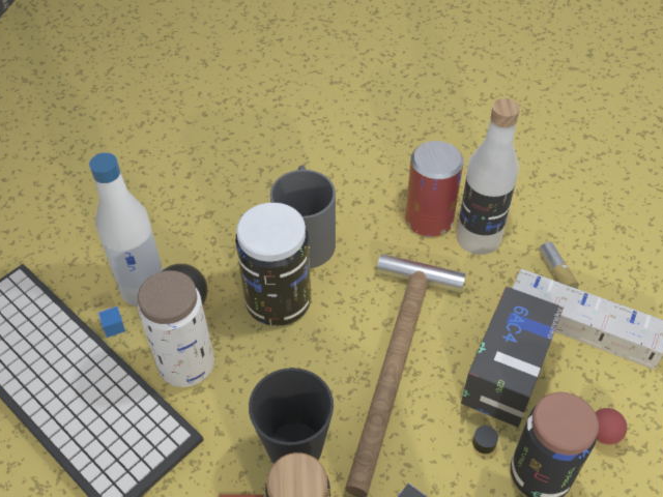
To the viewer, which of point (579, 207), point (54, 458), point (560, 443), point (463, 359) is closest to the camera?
point (560, 443)

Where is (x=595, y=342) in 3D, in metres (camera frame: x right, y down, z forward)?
(0.316, 0.112, 0.987)

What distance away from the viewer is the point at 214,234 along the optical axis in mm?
1108

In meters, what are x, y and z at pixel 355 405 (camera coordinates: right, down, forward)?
(0.028, 0.182, 0.949)

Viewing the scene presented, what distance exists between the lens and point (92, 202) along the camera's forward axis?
45.13 inches

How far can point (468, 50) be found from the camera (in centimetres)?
134.6

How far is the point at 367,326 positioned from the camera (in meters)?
1.015

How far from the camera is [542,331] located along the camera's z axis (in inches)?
36.38

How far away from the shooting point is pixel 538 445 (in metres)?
0.797

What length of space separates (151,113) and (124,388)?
0.489 metres

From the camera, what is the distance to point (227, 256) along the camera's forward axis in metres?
1.085

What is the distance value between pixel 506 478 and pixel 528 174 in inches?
18.18

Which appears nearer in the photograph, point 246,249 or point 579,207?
point 246,249

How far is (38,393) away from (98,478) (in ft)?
0.443

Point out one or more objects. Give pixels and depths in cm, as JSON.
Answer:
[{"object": "jar", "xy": [554, 445], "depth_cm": 77.9}, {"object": "keyboard", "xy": [69, 387], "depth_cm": 94.5}, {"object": "battery", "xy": [557, 265], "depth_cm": 104.7}, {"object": "bottle", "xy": [123, 229], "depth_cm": 92.3}]

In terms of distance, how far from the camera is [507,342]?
916 millimetres

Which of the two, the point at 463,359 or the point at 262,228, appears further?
the point at 463,359

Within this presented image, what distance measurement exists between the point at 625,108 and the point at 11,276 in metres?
0.919
